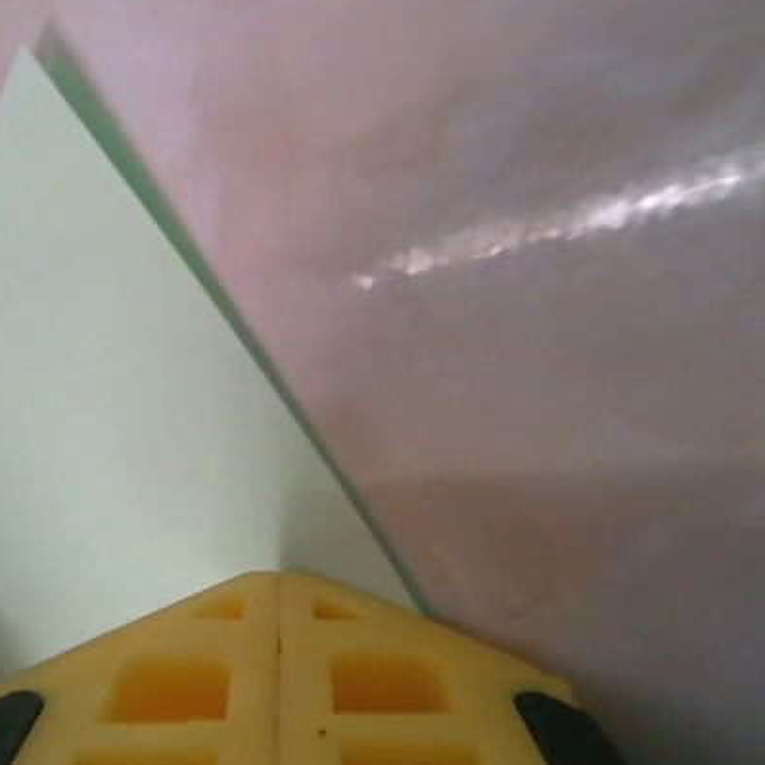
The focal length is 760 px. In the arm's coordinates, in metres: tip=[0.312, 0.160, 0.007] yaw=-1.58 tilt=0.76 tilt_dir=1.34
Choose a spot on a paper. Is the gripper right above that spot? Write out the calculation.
Paper: at (69, 434)
Going straight down, the gripper lands at: (292, 604)
Offset right in the picture ~ -0.048 m
Offset up in the picture ~ 0.009 m
Picture right, in the arm's axes = (cos(yaw), sin(yaw)) = (cos(-1.58), sin(-1.58)) = (-0.009, -1.000)
Picture up, in the arm's axes = (-sin(yaw), cos(yaw)) = (1.000, -0.009)
Move = offset right * picture right + offset up * picture up = -0.048 * (-0.009, -1.000) + 0.009 * (1.000, -0.009) = (0.009, 0.048) m
Goal = tip + move = (0.312, 0.160) + (0.009, 0.048) = (0.321, 0.208) m
Distance to move = sqrt(0.009**2 + 0.048**2) = 0.049 m
Lined up (within 0.02 m)? 0.049 >= 0.02, so no
